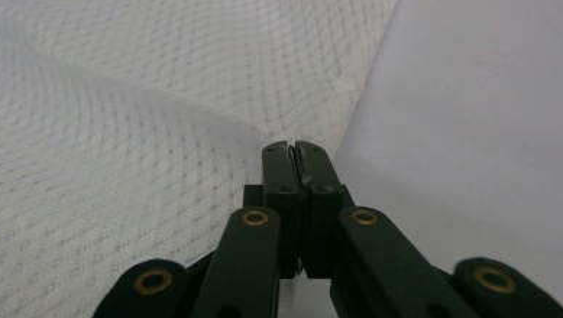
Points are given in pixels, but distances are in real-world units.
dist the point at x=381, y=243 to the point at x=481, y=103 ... 11.8 centimetres
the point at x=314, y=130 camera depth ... 12.3 centimetres
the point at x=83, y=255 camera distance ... 9.6 centimetres
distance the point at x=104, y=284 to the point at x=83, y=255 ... 1.2 centimetres
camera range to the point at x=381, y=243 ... 6.3 centimetres
